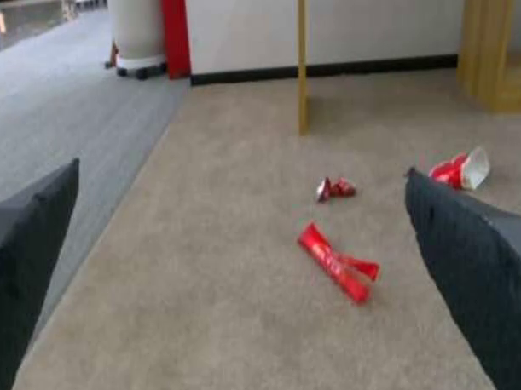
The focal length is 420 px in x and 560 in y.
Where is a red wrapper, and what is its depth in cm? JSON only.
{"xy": [311, 240], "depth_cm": 95.7}
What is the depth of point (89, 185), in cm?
139.1
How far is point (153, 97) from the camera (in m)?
2.067
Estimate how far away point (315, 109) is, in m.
1.670
